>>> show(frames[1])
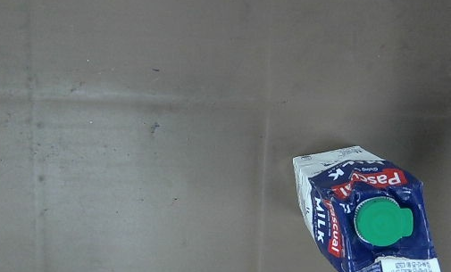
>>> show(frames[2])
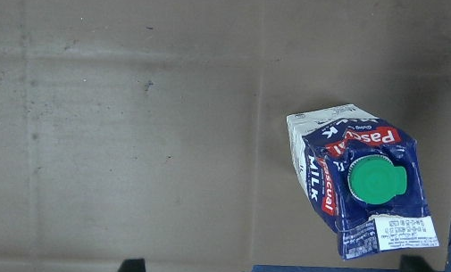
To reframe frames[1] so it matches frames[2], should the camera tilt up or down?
Down.
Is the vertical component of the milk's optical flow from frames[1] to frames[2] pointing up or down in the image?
Up.
